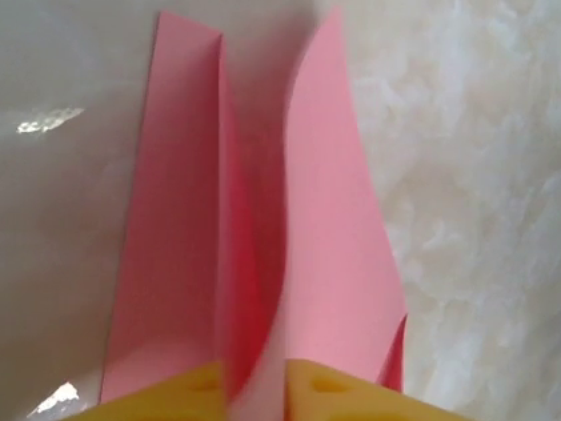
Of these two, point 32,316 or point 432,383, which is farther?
point 432,383

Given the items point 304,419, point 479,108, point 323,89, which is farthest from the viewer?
point 479,108

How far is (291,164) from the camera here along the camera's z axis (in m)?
0.120

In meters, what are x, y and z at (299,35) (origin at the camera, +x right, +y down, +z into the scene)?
(0.004, -0.039, 0.114)

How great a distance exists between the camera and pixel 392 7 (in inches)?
5.30

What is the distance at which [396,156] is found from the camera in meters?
0.148

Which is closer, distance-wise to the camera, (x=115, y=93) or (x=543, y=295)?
(x=115, y=93)

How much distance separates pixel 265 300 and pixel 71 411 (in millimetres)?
48

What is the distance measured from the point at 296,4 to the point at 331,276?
0.067 meters

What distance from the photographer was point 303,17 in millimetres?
114

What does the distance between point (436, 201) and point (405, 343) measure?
0.046m

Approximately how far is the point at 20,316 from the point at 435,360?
0.475ft

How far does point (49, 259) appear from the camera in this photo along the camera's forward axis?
86 mm

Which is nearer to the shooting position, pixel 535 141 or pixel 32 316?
pixel 32 316

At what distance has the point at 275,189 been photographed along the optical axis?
0.118 meters

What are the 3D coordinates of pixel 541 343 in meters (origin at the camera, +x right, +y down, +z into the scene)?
(0.125, 0.064, 0.257)

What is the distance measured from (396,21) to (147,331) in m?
0.099

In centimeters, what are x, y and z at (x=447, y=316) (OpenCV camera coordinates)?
(5.8, 3.7, 18.7)

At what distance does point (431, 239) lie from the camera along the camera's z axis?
0.169 meters

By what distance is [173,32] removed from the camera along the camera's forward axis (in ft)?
0.307

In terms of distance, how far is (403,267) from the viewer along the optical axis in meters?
0.162

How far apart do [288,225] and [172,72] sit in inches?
1.77

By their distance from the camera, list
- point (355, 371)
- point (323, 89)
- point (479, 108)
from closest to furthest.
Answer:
point (323, 89) < point (355, 371) < point (479, 108)
